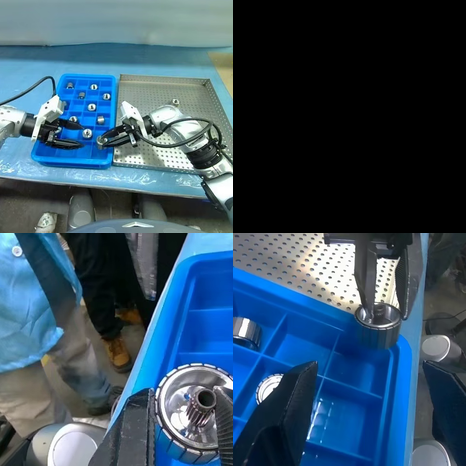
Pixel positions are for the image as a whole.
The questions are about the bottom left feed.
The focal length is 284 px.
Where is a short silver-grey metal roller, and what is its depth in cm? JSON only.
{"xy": [193, 412], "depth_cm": 10.3}
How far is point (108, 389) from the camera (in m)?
1.053
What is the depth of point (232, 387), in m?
0.119
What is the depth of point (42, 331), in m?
0.611
